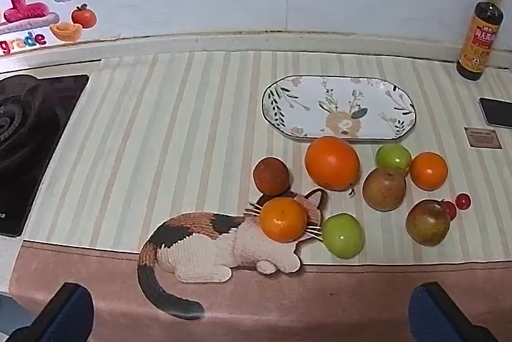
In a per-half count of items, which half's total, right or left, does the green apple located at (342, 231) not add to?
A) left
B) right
A)
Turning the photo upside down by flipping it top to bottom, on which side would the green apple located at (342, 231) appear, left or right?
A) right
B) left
A)
